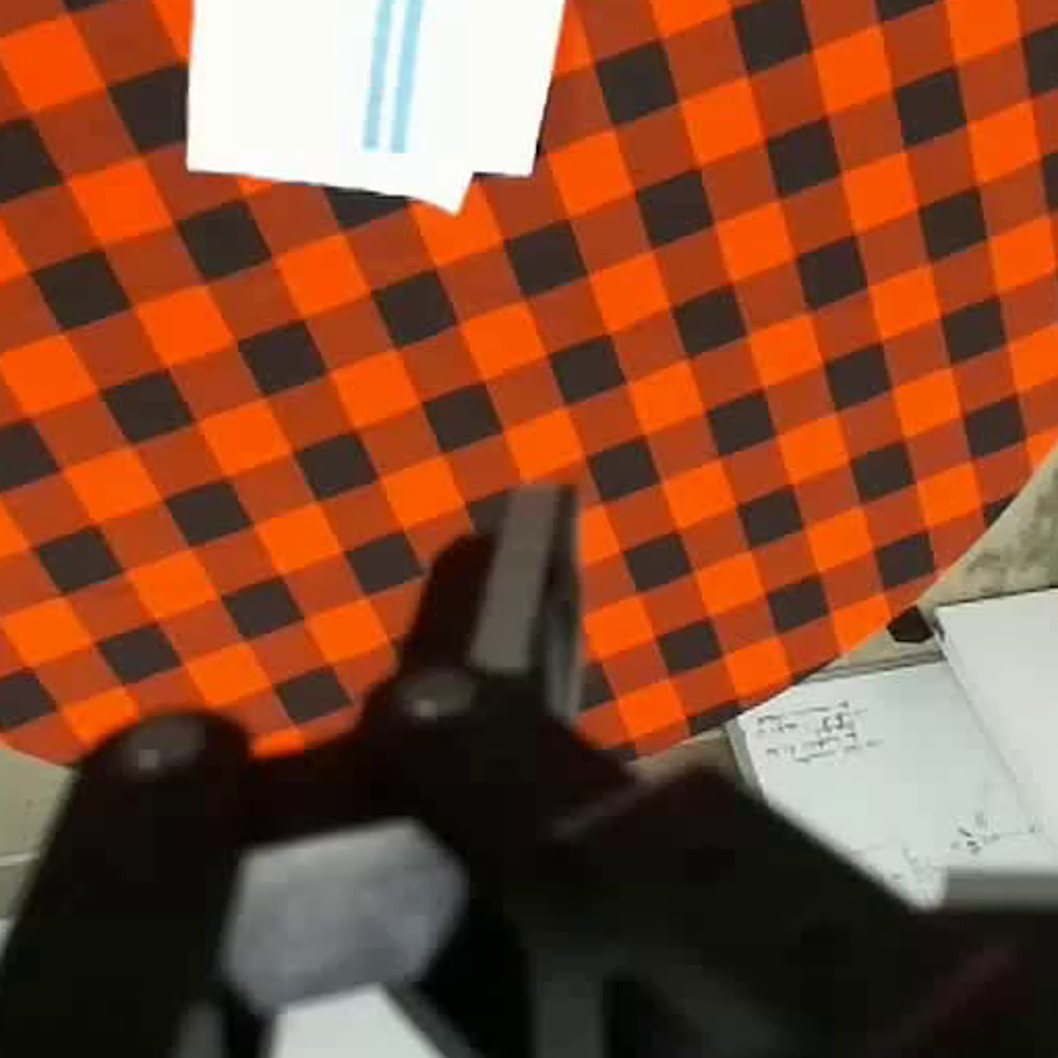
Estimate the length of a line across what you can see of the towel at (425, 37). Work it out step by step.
Actual span ~ 18.0 cm
Edge pixels: (195, 1), (551, 57)
Span in the image = sqrt((551 - 195)**2 + (57 - 1)**2) = 360 px
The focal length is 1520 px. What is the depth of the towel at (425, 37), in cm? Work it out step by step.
Depth = focal length * actual span / span in the image = 1520 * 18.0 / 360 = 76.0 cm
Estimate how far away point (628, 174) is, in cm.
86.0
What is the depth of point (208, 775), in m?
0.104
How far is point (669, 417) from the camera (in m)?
0.946
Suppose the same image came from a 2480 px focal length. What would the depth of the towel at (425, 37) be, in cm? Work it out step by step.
Depth = focal length * actual span / span in the image = 2480 * 18.0 / 360 = 124.0 cm
